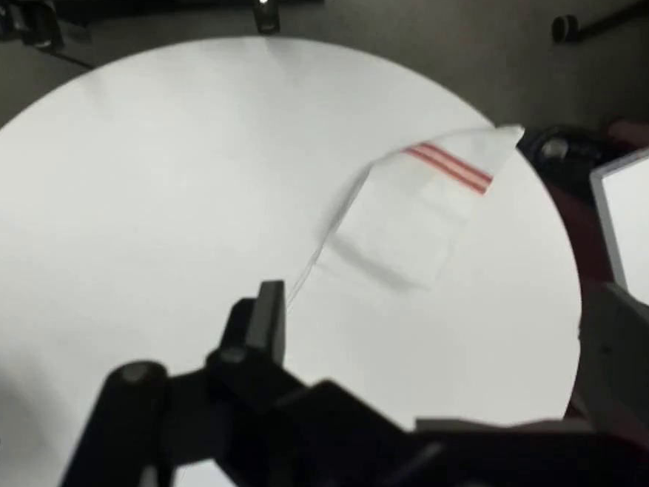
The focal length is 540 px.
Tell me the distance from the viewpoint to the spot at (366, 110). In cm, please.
63.6 cm.
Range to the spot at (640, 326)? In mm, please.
134 mm, roughly.
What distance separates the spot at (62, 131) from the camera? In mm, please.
Close to 604 mm.
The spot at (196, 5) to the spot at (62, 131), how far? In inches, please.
Roughly 29.3 in.
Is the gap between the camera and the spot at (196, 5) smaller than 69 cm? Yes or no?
no
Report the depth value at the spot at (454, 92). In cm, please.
Roughly 137.4 cm from the viewpoint.
